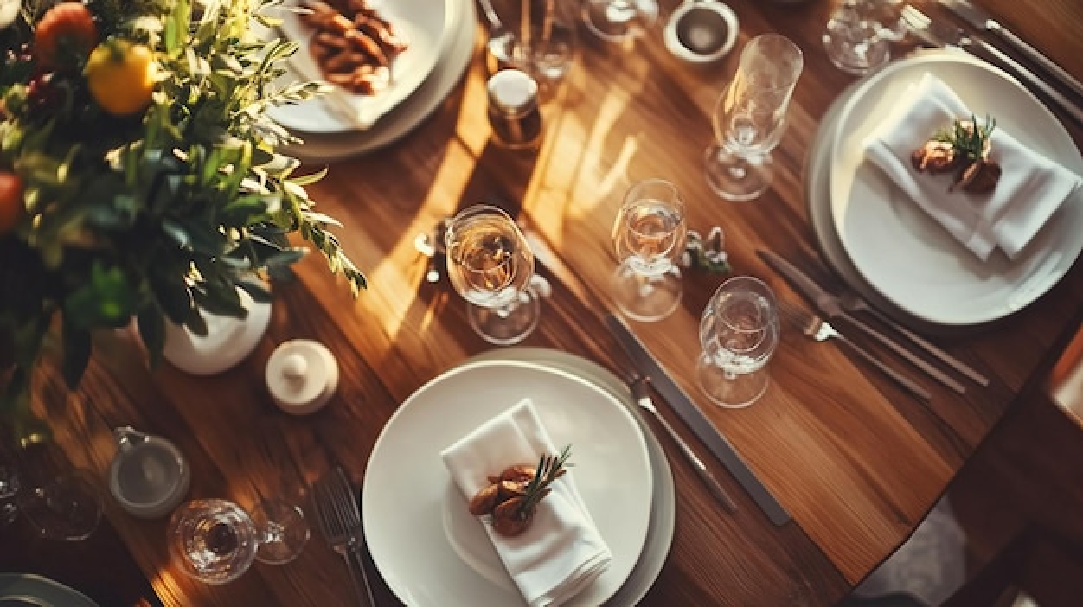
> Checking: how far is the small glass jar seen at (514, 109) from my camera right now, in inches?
about 55.8 inches
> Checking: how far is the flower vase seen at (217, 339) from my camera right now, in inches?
about 54.7 inches
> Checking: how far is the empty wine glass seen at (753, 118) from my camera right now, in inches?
about 55.5 inches
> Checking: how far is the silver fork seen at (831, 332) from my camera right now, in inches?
about 54.8 inches
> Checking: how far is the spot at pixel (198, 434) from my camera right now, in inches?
about 55.4 inches
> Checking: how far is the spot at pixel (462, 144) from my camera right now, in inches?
about 57.8 inches
